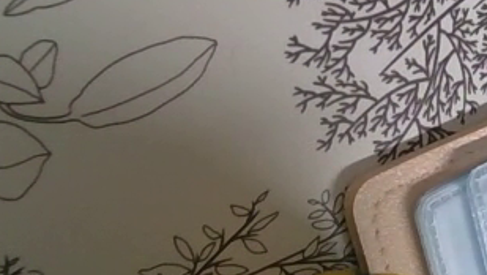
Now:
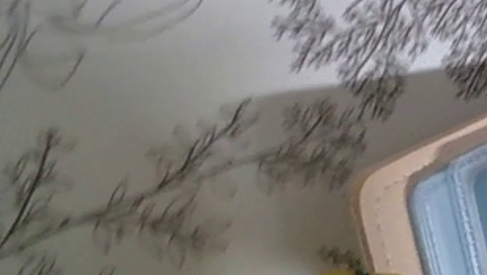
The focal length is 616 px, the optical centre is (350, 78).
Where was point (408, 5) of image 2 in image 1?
[458, 56]
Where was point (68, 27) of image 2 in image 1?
[29, 115]
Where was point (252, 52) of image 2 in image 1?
[271, 130]
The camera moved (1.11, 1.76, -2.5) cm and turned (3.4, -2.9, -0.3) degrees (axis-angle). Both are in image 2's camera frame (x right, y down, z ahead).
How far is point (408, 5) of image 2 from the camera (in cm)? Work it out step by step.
Match in image 1: (458, 56)
Lens distortion: small
With the camera's turn undone = (458, 56) rotated by (-3.4, 2.9, 0.3) degrees = (490, 93)
Shift in y = 93 - 5 = 88 px
Pixels from centre = 93 - 78 = 15 px
Depth = (focal length * move down - pixels from centre * move ahead) / shift = (616 * 1.76 - 15 * (-2.5)) / 88 = (1084.16 - (-37.5)) / 88 = 1121.66 / 88 = 12.7 cm
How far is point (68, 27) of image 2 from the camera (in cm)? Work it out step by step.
Match in image 1: (29, 115)
Lens distortion: small
With the camera's turn undone = (29, 115) rotated by (-3.4, 2.9, 0.3) degrees = (66, 149)
Shift in y = 149 - 27 = 122 px
Pixels from centre = 149 - 78 = 71 px
Depth = (focal length * move down - pixels from centre * move ahead) / shift = (616 * 1.76 - 71 * (-2.5)) / 122 = (1084.16 - (-177.5)) / 122 = 1261.66 / 122 = 10.3 cm
